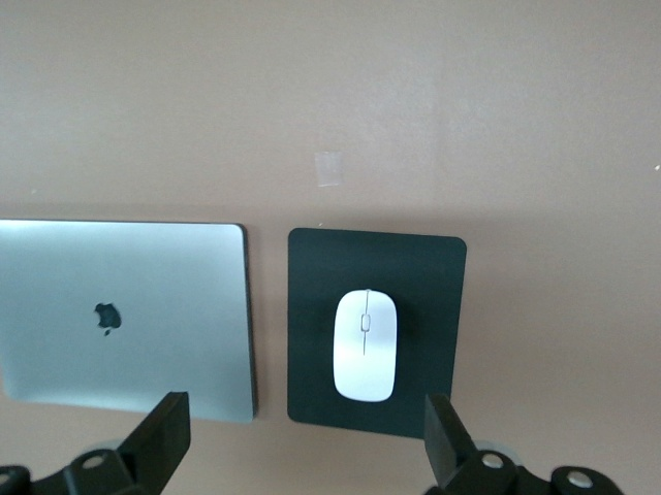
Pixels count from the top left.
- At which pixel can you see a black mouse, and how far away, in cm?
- No black mouse in view, so I can't say.
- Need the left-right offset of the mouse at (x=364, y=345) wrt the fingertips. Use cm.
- 3.8 centimeters right.
